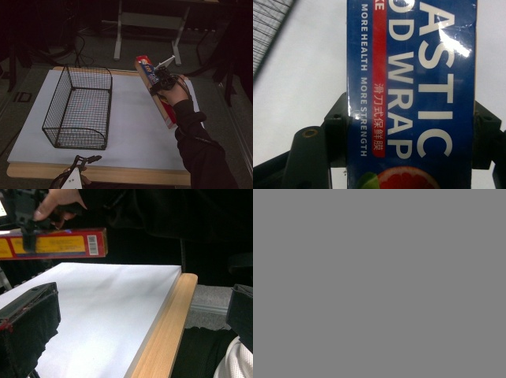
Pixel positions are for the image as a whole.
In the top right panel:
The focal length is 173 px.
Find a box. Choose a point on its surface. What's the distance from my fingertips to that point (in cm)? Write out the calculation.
Where the fingertips would meet: pixel (399, 104), depth ≈ 11.2 cm
Box: pixel (413, 94), depth ≈ 6.0 cm
Ahead = object depth − fingertip depth = 6.0 − 11.2 = -5.2 cm
Right of the fingertips ≈ 0.0 cm
Down from the fingertips ≈ -0.6 cm
Distance = √(ahead² + right² + down²) = √((-5.2)² + 0.0² + (-0.6)²) = 5.2 cm
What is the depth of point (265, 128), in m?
0.242
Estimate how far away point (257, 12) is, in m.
0.251
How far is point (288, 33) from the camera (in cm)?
25.1
